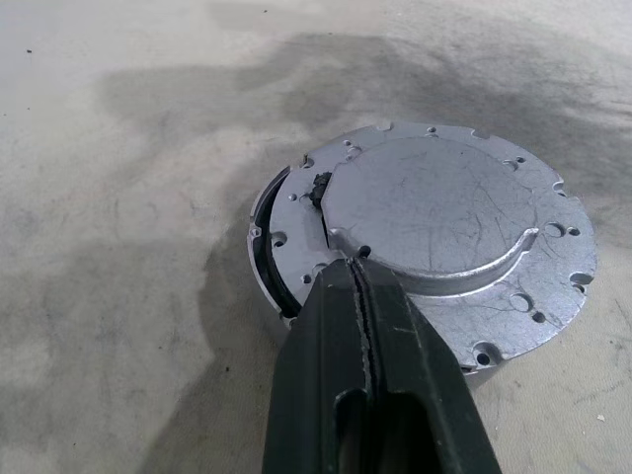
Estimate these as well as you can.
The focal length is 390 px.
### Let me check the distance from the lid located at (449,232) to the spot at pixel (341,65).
~16.8 cm

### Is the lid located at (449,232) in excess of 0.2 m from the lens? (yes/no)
no

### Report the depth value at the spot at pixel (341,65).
Close to 23.7 cm.

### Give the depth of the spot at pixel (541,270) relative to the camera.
10.5 cm, roughly.

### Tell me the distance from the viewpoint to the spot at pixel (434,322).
It's about 9.6 cm away.

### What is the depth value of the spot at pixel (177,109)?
Somewhere near 20.4 cm.

